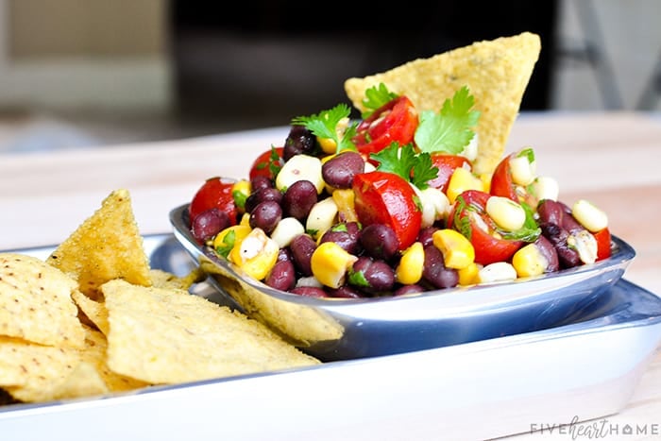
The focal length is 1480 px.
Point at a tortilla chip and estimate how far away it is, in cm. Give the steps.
Position in the image: (188, 337)
Edges: (109, 320), (318, 362)
Apparent span = sqrt((318 - 109)^2 + (362 - 320)^2) = 213 px
Real span ≈ 5.7 cm
Depth = focal length * real span / apparent span = 1480 * 5.7 / 213 = 39.6 cm
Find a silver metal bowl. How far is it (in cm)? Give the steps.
Position in the image: (412, 310)
Edges: (223, 302), (593, 306)
Apparent span = sqrt((593 - 223)^2 + (306 - 302)^2) = 370 px
Real span ≈ 10.3 cm
Depth = focal length * real span / apparent span = 1480 * 10.3 / 370 = 41.2 cm
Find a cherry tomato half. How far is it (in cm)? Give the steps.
Position in the image: (387, 204)
Edges: (358, 175), (416, 236)
Apparent span = sqrt((416 - 358)^2 + (236 - 175)^2) = 84 px
Real span ≈ 2.4 cm
Depth = focal length * real span / apparent span = 1480 * 2.4 / 84 = 42.3 cm
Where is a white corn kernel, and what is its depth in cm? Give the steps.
Position in the image: (300, 172)
Edges: (276, 177), (320, 170)
Apparent span = sqrt((320 - 276)^2 + (177 - 170)^2) = 45 px
Real span ≈ 1.4 cm
Depth = focal length * real span / apparent span = 1480 * 1.4 / 45 = 46.0 cm
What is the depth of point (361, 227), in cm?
43.2
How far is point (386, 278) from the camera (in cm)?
41.1
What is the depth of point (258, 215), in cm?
43.4
